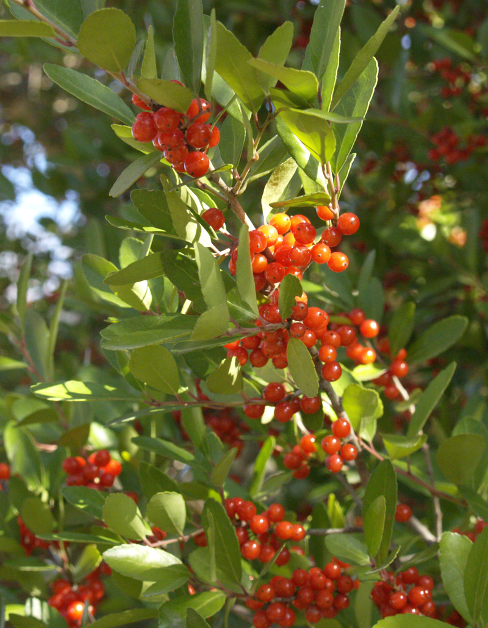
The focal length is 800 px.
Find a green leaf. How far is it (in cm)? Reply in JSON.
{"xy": [354, 109], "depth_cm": 20.5}
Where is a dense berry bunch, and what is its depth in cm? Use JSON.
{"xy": [180, 135], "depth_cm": 19.0}
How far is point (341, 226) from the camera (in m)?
0.210
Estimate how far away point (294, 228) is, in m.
0.209
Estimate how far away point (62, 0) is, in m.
0.186
